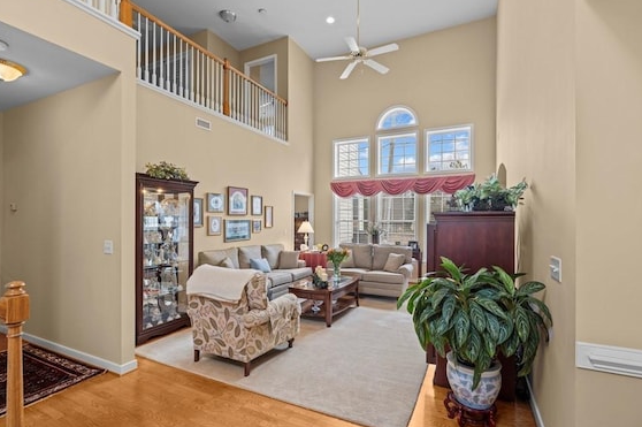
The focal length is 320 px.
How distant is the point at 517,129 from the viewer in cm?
363

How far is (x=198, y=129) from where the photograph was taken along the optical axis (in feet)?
17.4

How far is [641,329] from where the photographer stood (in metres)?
1.50

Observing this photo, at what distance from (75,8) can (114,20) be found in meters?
0.33

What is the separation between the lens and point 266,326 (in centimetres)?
324

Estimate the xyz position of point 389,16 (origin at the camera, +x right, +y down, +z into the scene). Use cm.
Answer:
(148, -424, 683)

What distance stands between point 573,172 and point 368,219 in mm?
6684

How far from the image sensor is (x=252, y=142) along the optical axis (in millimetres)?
6588

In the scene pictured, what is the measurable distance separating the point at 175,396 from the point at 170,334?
1.66 metres

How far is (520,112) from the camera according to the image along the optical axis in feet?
11.0

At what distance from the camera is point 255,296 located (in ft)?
10.1

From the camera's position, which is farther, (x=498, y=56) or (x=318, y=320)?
(x=498, y=56)

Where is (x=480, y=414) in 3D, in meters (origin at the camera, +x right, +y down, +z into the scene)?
(1.16, 1.46, 2.29)

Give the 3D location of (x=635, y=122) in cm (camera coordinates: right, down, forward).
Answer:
(150, -43, 150)

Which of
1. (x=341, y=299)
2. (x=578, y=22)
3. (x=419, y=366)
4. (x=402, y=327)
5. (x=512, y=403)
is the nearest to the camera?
(x=578, y=22)

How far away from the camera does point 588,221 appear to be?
1.59 meters

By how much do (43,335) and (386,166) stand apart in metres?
7.07

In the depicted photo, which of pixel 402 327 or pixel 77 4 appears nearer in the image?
pixel 77 4

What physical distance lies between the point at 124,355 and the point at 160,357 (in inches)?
17.2

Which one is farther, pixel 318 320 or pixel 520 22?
pixel 318 320

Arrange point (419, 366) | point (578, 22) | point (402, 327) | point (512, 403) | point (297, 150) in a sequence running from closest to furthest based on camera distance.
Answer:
1. point (578, 22)
2. point (512, 403)
3. point (419, 366)
4. point (402, 327)
5. point (297, 150)

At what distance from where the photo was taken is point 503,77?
509 centimetres

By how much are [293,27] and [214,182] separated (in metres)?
4.19
